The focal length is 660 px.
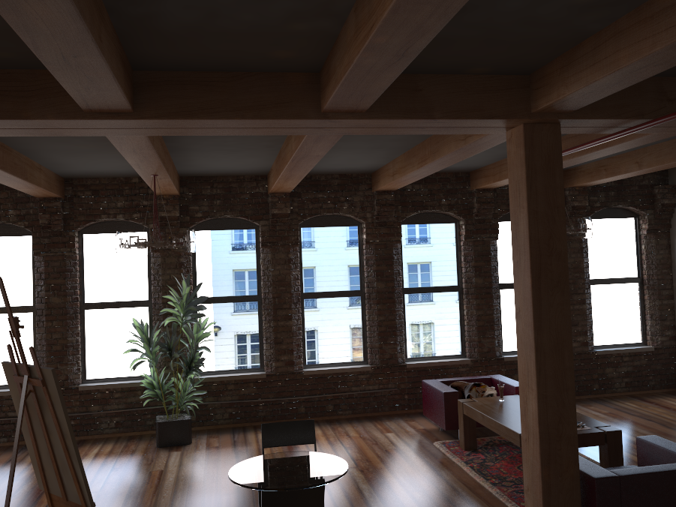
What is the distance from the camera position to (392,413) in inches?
369

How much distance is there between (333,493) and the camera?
20.5ft

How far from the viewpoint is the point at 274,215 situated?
29.5ft

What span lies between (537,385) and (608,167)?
5.06m

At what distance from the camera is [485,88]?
451cm

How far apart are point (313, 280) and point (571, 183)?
4.02m

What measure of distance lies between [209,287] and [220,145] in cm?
292

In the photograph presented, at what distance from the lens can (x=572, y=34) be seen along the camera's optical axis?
12.3 feet

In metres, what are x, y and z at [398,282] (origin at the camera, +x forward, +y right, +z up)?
(9.48, 0.85, -0.41)

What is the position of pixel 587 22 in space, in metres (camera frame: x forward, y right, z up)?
(3.56, 1.35, 1.25)

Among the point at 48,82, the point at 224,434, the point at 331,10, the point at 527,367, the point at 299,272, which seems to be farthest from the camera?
the point at 299,272

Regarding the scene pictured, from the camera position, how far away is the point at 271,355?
30.0 ft

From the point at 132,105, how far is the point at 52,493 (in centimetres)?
270

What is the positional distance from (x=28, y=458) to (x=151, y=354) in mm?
1790

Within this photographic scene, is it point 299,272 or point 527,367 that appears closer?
point 527,367

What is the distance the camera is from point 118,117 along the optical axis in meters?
4.09

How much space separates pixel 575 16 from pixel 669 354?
322 inches

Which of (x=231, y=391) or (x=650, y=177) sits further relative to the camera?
(x=650, y=177)

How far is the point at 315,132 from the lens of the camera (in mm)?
4731

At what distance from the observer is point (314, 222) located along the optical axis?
30.9ft

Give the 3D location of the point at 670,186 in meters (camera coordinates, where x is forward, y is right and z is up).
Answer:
(9.99, 5.01, 1.01)

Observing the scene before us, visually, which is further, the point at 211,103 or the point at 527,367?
the point at 527,367

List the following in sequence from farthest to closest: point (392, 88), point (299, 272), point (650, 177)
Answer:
point (650, 177)
point (299, 272)
point (392, 88)
